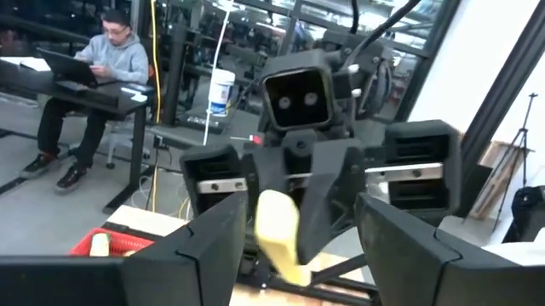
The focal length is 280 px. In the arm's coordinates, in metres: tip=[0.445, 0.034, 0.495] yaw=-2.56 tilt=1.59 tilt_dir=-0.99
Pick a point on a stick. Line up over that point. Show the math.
Stick: at (277, 234)
Going straight down, the gripper lands at: (287, 242)
Offset right in the picture ≈ -0.005 m
Offset up in the picture ≈ 0.002 m
Picture right, in the arm's axes = (cos(yaw), sin(yaw)) = (cos(-2.56), sin(-2.56)) = (-0.836, -0.549)
Picture up, in the arm's axes = (-sin(yaw), cos(yaw)) = (0.549, -0.836)
Move = offset right × picture right + offset up × picture up = -0.005 × (-0.836, -0.549) + 0.002 × (0.549, -0.836) = (0.005, 0.001) m
Goal = tip + move = (0.445, 0.034) + (0.005, 0.001) = (0.450, 0.035) m
Length of the move = √(0.005² + 0.001²) = 0.005 m
Lined up to begin with (within 0.02 m)? 0.005 < 0.02, so yes
